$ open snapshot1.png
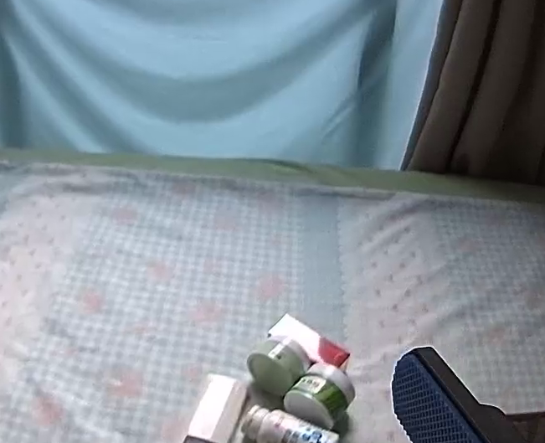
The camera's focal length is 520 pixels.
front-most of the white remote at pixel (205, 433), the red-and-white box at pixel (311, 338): The white remote.
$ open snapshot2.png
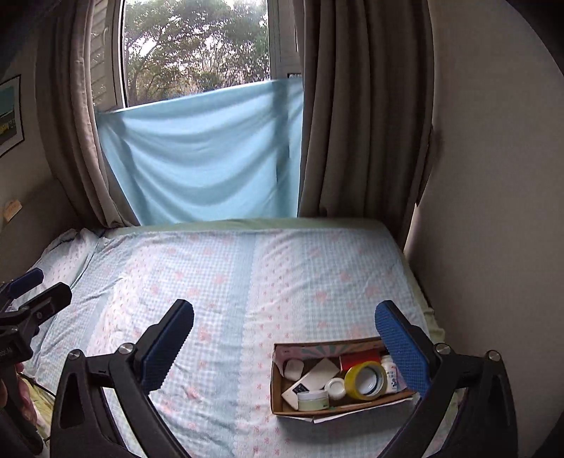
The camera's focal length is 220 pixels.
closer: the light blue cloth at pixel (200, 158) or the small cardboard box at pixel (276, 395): The small cardboard box.
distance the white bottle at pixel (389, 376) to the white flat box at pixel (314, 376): 188 millimeters.
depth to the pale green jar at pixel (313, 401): 365 millimeters.
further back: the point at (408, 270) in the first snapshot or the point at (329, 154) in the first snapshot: The point at (329, 154) in the first snapshot.
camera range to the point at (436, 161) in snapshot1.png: 1083 millimeters.
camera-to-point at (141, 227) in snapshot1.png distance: 849 millimeters.
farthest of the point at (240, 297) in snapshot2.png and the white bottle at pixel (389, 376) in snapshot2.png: The point at (240, 297) in snapshot2.png.
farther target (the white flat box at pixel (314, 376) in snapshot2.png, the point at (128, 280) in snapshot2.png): The point at (128, 280) in snapshot2.png.
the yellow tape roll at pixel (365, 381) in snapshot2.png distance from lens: 396 millimeters.
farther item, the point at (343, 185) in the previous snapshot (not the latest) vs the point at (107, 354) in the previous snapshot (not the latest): The point at (343, 185) in the previous snapshot (not the latest).
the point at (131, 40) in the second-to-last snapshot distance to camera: 1112 millimeters.
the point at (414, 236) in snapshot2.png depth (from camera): 922 millimeters.
